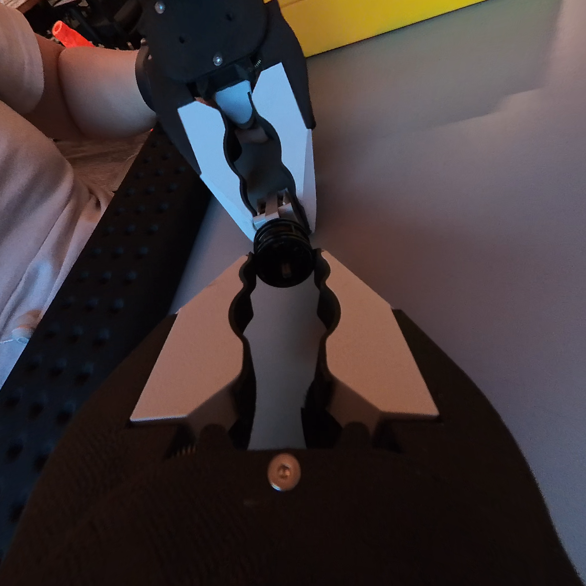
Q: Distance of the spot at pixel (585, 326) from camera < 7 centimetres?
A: no
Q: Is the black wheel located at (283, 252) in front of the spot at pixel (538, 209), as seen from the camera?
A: yes
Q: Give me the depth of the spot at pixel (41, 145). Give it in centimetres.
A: 24.1 centimetres
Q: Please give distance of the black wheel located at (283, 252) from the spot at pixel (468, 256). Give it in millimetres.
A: 107 millimetres
